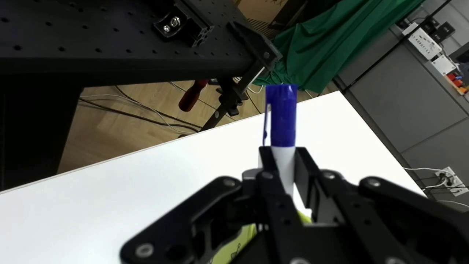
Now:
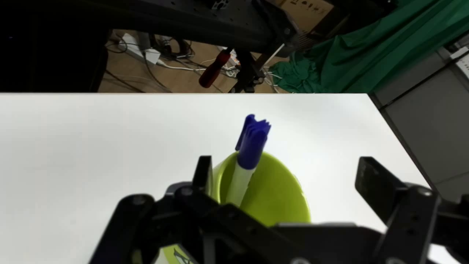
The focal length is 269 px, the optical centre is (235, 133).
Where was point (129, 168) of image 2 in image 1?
hidden
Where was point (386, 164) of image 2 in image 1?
[368, 161]
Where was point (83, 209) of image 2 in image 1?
out of view
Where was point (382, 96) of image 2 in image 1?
[345, 76]
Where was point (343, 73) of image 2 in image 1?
[307, 60]
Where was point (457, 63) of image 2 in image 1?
[409, 38]
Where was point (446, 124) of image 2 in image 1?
[406, 96]
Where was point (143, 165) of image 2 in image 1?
hidden
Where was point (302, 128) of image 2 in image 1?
hidden
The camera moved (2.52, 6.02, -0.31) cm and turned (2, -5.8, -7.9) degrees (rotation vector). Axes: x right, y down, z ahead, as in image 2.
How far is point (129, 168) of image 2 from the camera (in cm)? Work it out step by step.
Match in image 1: hidden, so can't triangulate
Estimated depth: about 24.1 cm
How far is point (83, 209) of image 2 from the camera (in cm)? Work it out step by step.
Match in image 1: out of view, so can't triangulate
Estimated depth: about 20.4 cm
